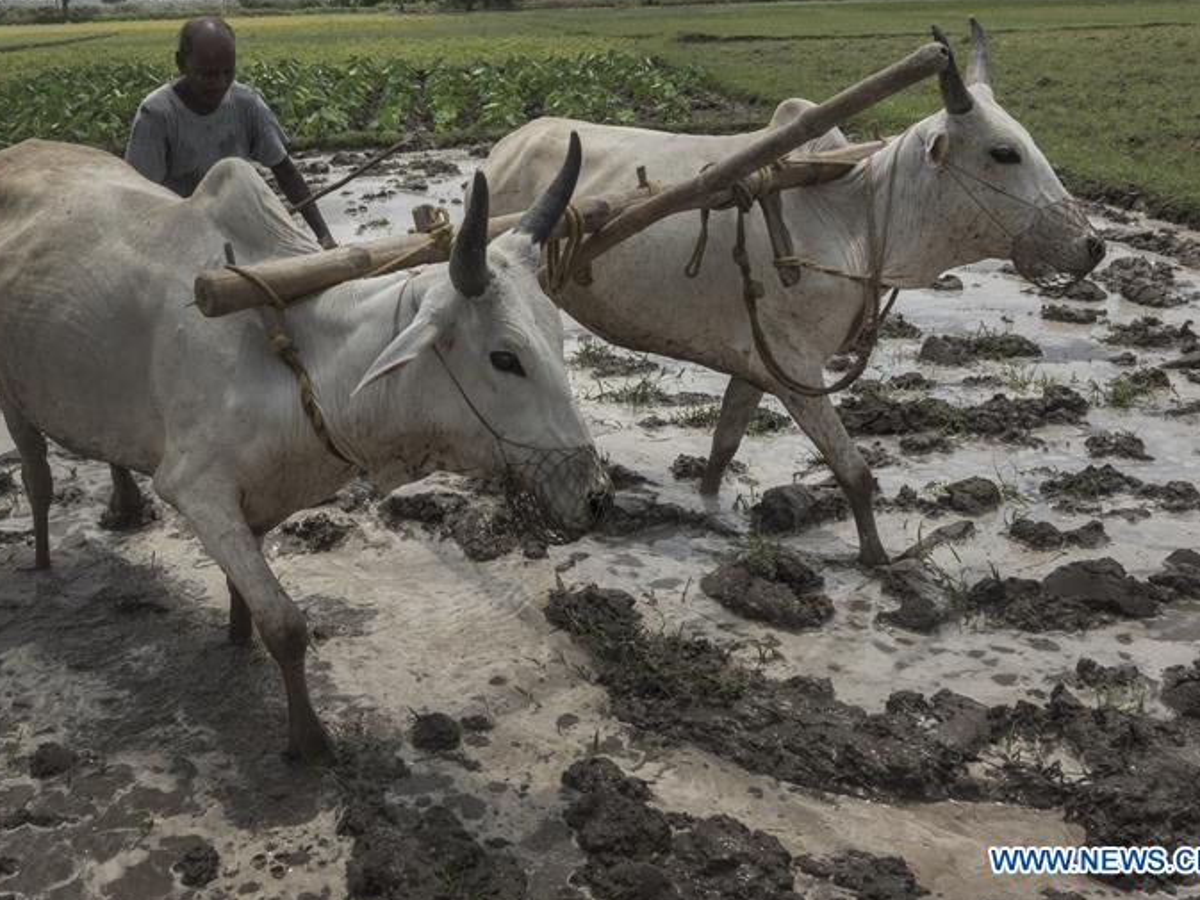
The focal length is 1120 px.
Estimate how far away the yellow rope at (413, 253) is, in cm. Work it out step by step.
Edge pixels: (366, 274), (448, 254)
True span ~ 29.7 cm
Span in the image = sqrt((448 - 366)**2 + (274 - 254)**2) = 84 px
Distance from the camera = focal length * true span / span in the image = 1120 * 29.7 / 84 = 396.0 cm
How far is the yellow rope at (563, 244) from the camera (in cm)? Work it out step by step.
Edge pixels: (576, 207), (553, 293)
True span ~ 35.2 cm
Span in the image = sqrt((576 - 553)**2 + (293 - 207)**2) = 89 px
Distance from the camera = focal length * true span / span in the image = 1120 * 35.2 / 89 = 443.0 cm
